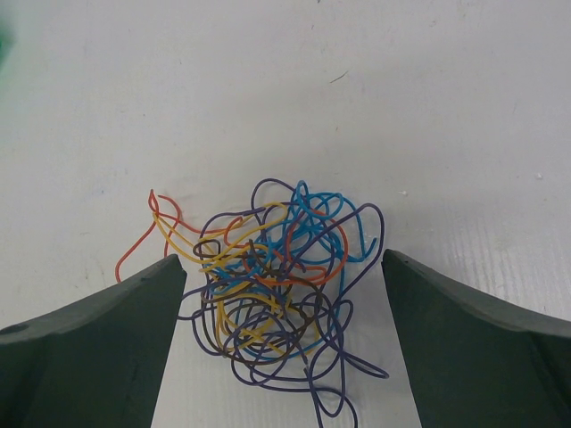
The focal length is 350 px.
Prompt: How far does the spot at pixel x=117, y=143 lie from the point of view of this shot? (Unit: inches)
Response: 11.4

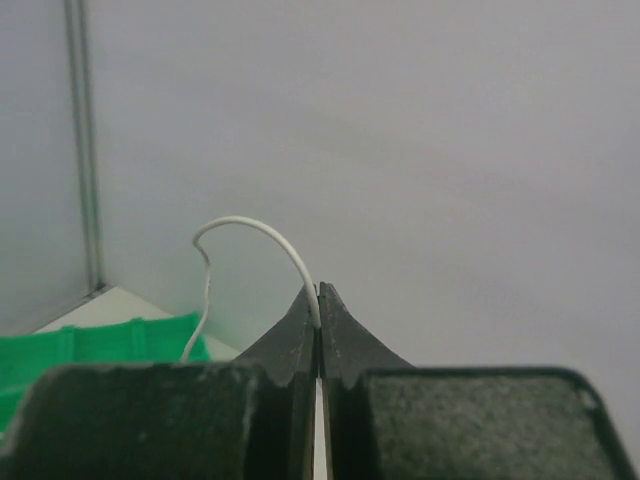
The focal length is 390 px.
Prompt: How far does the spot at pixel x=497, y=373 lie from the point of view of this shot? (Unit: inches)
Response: 1.3

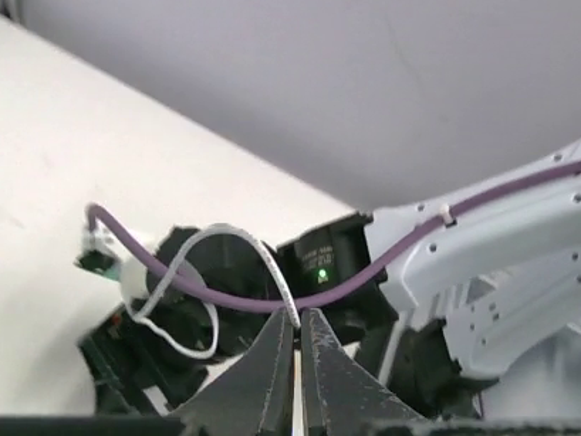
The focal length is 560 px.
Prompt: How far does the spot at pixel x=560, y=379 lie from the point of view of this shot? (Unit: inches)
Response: 29.5

